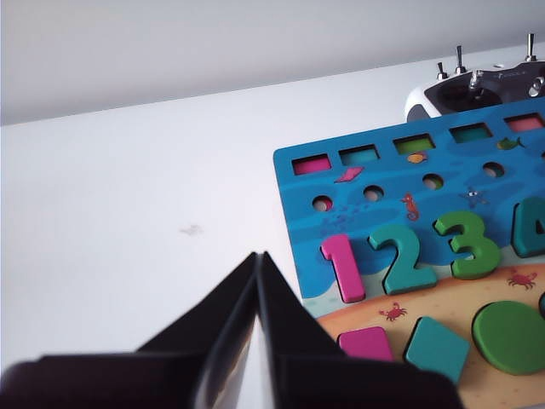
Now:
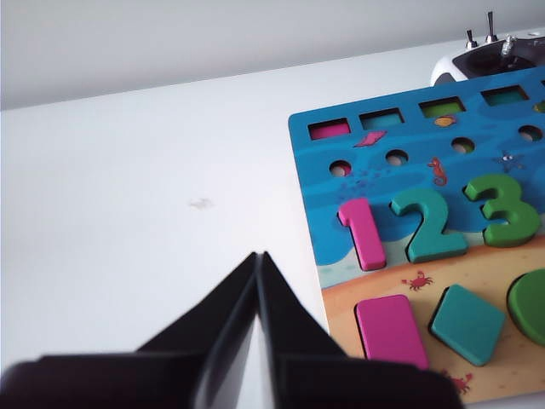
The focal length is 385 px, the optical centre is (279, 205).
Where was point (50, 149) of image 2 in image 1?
[37, 172]
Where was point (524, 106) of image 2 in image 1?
[489, 143]
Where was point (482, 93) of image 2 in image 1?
[450, 130]
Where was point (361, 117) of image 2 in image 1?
[340, 152]
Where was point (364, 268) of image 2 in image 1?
[346, 301]
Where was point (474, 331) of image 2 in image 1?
[443, 359]
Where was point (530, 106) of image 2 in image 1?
[494, 143]
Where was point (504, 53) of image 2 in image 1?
[471, 86]
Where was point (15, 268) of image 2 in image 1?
[9, 298]
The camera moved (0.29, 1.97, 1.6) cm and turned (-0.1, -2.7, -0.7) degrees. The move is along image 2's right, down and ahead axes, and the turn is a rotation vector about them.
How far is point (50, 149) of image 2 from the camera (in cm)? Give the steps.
In image 1: (37, 172)
Lens distortion: small
With the camera's turn undone = (37, 172) rotated by (0.1, 2.7, 0.7) degrees = (62, 169)
Disparity in y = 169 − 149 = 20 px
Pixels from centre = 169 − 205 = -36 px
Depth = (focal length × move down − pixels from centre × move ahead) / disparity = (385 × 1.97 − (-36) × 1.6) / 20 = (758.45 − (-57.6)) / 20 = 816.05 / 20 = 40.8 cm
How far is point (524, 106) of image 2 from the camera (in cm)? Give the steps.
In image 1: (489, 143)
Lens distortion: small
With the camera's turn undone = (489, 143) rotated by (0.1, 2.7, 0.7) degrees = (514, 143)
Disparity in y = 143 − 106 = 37 px
Pixels from centre = 143 − 205 = -62 px
Depth = (focal length × move down − pixels from centre × move ahead) / disparity = (385 × 1.97 − (-62) × 1.6) / 37 = (758.45 − (-99.2)) / 37 = 857.65 / 37 = 23.2 cm
